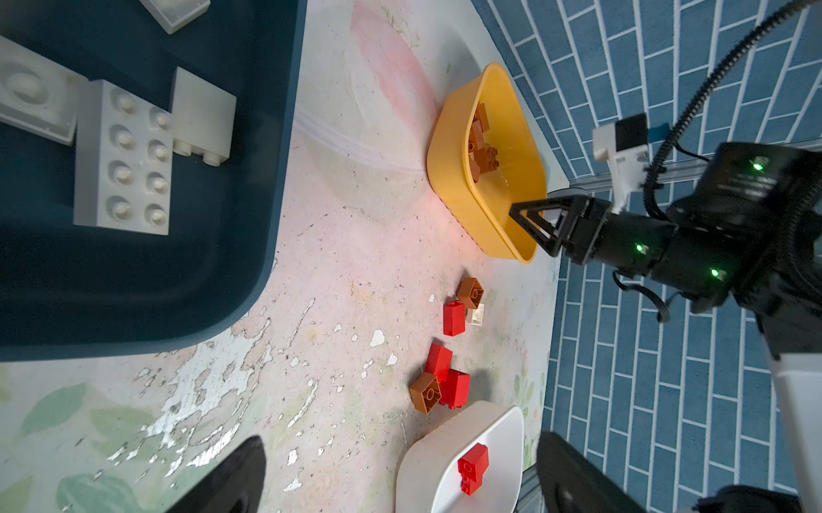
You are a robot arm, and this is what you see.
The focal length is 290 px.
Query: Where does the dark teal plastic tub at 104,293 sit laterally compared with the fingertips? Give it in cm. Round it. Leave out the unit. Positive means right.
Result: -16
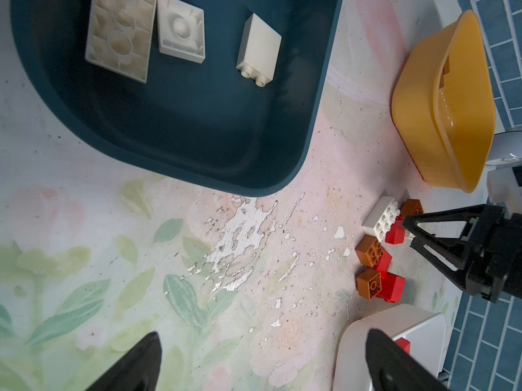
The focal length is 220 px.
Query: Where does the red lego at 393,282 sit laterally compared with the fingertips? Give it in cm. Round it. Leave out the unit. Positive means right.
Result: +21
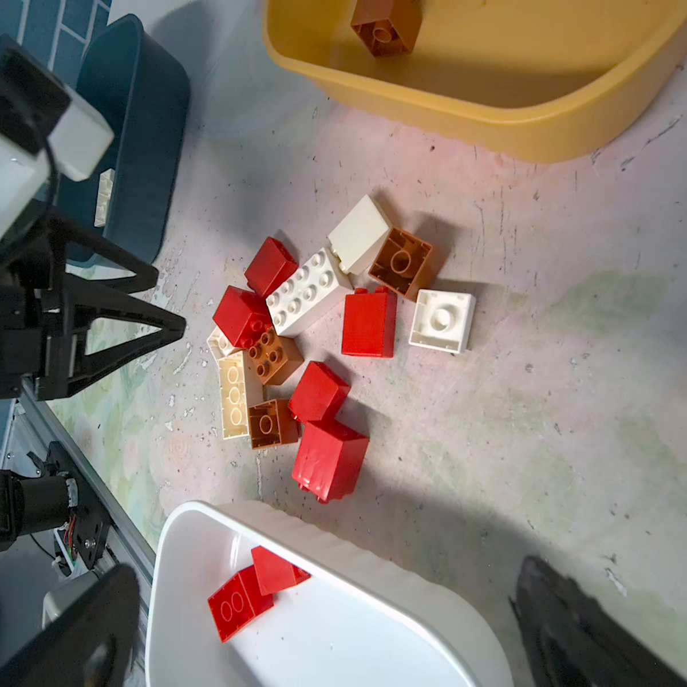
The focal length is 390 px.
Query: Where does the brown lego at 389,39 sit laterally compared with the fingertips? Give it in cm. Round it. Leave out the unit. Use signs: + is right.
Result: +5
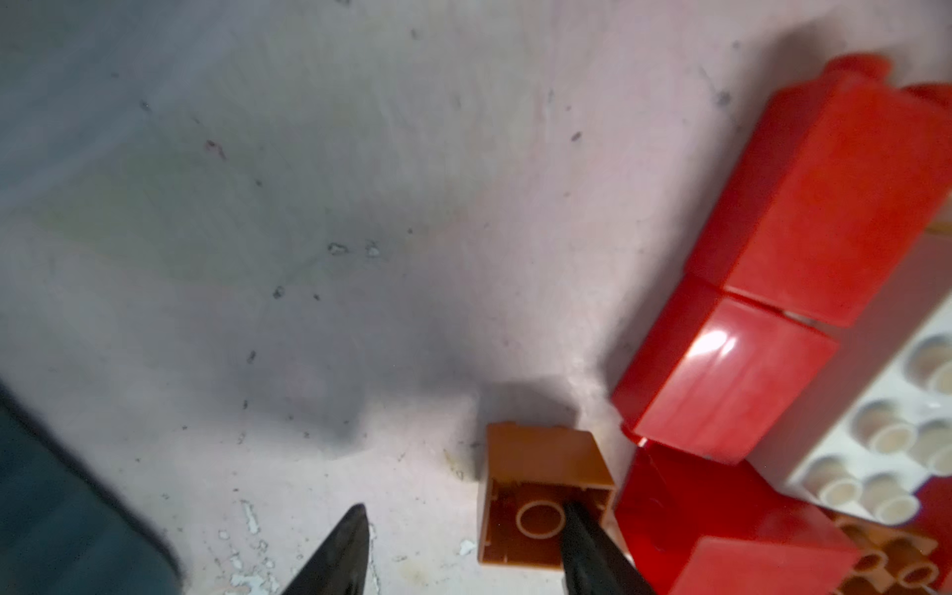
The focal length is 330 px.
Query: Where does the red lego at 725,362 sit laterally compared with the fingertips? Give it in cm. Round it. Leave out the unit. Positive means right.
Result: +6
